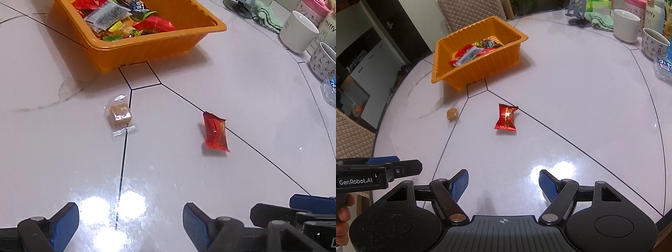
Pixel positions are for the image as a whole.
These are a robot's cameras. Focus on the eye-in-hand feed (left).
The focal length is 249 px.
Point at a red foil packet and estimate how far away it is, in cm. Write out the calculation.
Position in the image: (215, 135)
Opposite edges: (204, 132), (225, 131)
Size in pixels = sqrt((225 - 204)^2 + (132 - 131)^2) = 21 px
True size ≈ 2.5 cm
Distance = focal length * true size / size in pixels = 249 * 2.5 / 21 = 29.6 cm
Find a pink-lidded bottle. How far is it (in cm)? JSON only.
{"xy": [313, 3], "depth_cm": 43.6}
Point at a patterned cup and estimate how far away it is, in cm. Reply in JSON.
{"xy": [326, 61], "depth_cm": 41.8}
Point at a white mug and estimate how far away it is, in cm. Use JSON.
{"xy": [298, 30], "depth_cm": 44.0}
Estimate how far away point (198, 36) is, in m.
0.327
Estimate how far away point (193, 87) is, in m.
0.335
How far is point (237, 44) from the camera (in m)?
0.431
